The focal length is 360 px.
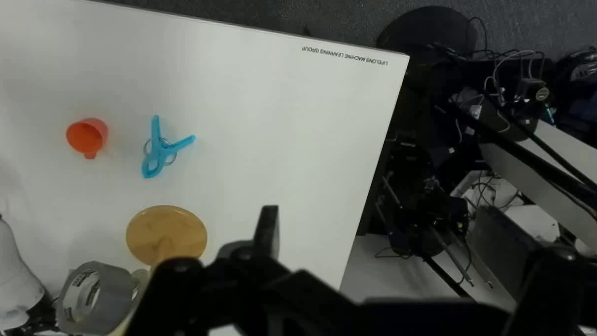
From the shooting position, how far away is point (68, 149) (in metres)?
0.66

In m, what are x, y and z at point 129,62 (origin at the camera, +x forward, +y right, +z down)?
(0.602, -0.277, -0.174)

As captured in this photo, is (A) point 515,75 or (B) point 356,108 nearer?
(B) point 356,108

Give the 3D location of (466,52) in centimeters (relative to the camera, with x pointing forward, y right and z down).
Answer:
(138.5, 64.6, -44.5)

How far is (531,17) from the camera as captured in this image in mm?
1377

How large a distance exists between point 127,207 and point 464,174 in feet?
4.35

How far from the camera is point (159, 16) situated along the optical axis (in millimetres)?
574

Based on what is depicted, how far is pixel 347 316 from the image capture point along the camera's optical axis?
8.2 cm

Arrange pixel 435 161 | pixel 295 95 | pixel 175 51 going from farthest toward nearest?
pixel 435 161 → pixel 295 95 → pixel 175 51

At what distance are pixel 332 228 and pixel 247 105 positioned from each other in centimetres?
33.7

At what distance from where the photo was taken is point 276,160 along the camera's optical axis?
0.72m

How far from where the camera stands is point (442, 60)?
1.30m

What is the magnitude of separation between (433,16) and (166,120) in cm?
108.0

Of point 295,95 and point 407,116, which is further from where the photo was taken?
point 407,116

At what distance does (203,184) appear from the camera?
72.4cm

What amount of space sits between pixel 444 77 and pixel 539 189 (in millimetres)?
461

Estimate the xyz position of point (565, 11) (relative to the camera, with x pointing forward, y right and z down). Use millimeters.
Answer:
(1378, 1021, -601)

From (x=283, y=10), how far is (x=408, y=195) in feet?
2.65

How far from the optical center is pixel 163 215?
0.73 meters

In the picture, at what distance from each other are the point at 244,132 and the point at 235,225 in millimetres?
216

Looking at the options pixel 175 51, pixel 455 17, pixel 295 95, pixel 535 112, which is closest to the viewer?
pixel 175 51

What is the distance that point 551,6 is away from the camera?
1.37m

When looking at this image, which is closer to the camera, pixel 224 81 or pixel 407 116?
pixel 224 81
